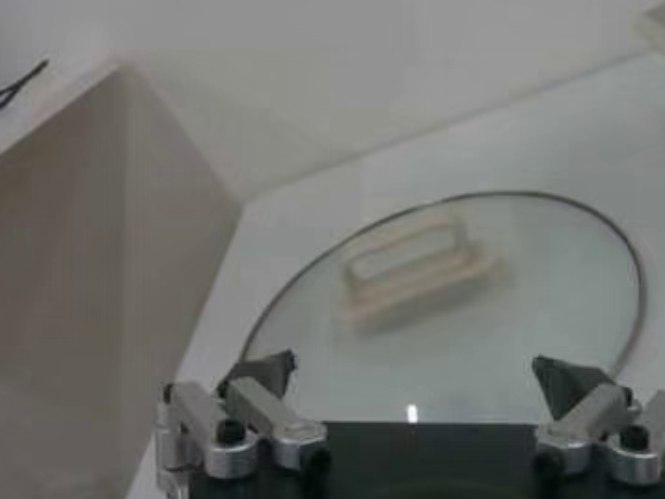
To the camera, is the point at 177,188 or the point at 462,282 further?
the point at 177,188

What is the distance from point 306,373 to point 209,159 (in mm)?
368

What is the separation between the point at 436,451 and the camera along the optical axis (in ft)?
0.512

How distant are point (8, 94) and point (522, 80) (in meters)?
0.534

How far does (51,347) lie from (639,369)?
0.756 m

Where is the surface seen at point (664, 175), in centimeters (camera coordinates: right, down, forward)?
(24.4, -5.4, 42.6)

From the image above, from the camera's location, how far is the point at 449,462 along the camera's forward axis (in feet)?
0.494

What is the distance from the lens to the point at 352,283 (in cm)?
39.5

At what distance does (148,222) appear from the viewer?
0.751 meters

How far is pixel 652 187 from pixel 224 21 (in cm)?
44.3

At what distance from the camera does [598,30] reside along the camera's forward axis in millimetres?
600

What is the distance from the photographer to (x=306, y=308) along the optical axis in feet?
1.536

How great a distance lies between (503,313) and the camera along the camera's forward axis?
38.1cm

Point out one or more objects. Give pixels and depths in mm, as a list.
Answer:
- lid [446,302]: 407 mm

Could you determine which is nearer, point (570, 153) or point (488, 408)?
point (488, 408)

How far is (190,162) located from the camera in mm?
710

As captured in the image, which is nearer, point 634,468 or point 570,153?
point 634,468

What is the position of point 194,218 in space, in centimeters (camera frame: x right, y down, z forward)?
(-16.1, -3.7, 74.5)
